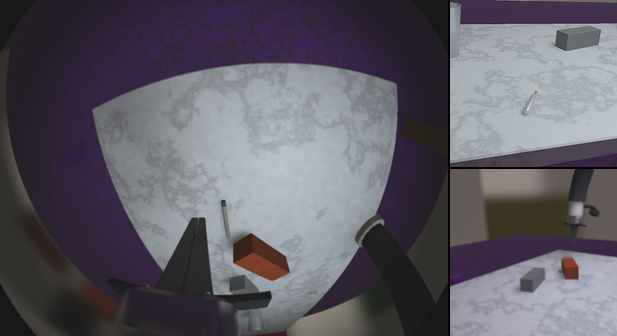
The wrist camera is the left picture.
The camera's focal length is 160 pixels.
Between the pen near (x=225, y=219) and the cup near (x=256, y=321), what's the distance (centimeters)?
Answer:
Around 53 centimeters, point to point.
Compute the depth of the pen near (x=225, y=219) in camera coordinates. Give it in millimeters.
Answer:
Looks like 231 millimeters.
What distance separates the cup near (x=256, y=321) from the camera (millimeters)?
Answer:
Approximately 374 millimeters.
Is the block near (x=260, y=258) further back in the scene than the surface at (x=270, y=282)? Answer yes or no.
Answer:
No.
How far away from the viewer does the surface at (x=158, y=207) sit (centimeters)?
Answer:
I'd say 24 centimeters.
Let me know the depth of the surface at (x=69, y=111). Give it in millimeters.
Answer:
Approximately 771 millimeters.
